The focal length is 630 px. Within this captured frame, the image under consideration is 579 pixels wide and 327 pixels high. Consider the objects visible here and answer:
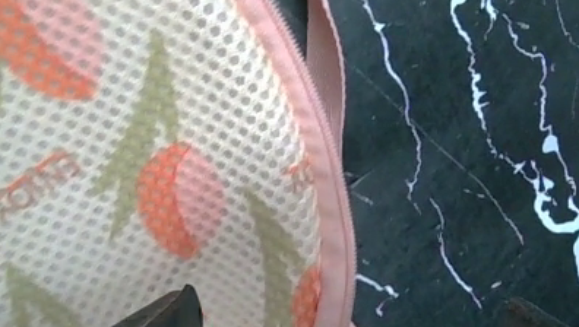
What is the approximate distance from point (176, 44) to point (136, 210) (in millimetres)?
41

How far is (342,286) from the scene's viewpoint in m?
0.169

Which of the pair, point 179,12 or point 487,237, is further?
point 487,237

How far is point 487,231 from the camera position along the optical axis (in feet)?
0.749

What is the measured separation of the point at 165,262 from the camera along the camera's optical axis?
0.529 feet

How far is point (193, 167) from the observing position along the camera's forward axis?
0.506ft

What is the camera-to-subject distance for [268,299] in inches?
6.78

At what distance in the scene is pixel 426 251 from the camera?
8.76 inches

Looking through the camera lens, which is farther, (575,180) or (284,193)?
(575,180)

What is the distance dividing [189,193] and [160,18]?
1.61 inches

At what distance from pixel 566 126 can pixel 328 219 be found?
0.377 feet

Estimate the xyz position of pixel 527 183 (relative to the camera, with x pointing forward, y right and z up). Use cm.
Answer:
(22.8, 8.8, -0.7)

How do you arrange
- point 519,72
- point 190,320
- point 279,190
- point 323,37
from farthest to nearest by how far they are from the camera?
point 519,72, point 323,37, point 279,190, point 190,320

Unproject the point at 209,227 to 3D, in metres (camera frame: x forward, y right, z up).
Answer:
(0.160, -0.020, -0.016)

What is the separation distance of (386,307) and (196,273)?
0.087 meters

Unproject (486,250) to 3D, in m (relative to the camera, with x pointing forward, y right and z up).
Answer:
(0.230, 0.074, -0.033)

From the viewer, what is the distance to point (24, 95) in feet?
0.465

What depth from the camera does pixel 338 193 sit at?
0.162 metres

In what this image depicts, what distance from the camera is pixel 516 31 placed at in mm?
210

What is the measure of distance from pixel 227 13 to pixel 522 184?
0.135 m

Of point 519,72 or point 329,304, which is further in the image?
point 519,72

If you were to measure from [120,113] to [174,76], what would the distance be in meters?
0.015

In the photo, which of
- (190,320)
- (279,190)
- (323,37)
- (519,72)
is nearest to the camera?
(190,320)
